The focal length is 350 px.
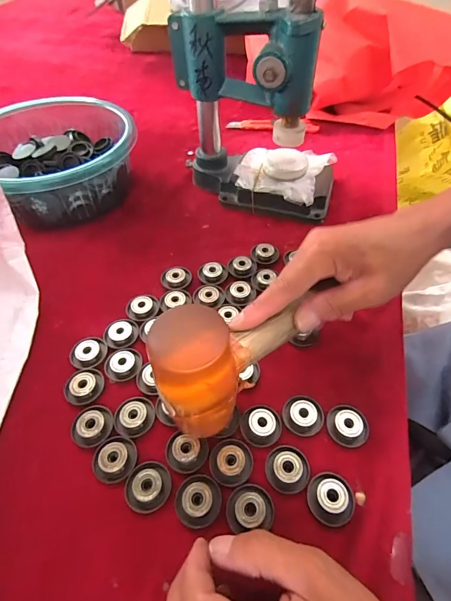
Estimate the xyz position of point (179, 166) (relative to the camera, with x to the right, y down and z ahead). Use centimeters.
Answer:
(-7.1, -21.0, 54.1)

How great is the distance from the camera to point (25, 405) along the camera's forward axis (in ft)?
1.018

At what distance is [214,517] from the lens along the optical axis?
9.87 inches

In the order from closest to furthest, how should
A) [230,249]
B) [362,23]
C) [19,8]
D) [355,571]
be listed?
1. [355,571]
2. [230,249]
3. [362,23]
4. [19,8]

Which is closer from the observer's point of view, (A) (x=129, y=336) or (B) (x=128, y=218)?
(A) (x=129, y=336)

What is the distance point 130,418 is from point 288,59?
379mm

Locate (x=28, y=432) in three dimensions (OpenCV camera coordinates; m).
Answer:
(-0.161, 0.108, 0.296)

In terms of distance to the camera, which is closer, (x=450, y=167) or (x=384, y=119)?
(x=384, y=119)

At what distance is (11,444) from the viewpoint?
0.290 meters

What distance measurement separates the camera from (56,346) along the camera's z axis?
13.76 inches

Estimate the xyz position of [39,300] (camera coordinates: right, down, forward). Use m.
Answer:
(-0.191, -0.001, 0.365)

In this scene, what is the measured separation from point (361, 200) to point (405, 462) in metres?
0.341

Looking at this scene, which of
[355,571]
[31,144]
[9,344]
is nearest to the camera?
[355,571]

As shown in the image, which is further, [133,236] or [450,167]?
[450,167]

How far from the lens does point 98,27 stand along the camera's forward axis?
1.013 metres

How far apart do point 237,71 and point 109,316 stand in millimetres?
684

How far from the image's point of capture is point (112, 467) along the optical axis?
0.271m

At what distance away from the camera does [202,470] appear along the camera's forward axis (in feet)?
0.896

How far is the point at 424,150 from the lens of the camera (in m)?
1.032

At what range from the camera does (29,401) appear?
31.3 cm

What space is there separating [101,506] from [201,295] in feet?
0.661

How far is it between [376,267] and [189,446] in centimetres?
19.6

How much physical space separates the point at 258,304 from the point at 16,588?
0.785ft
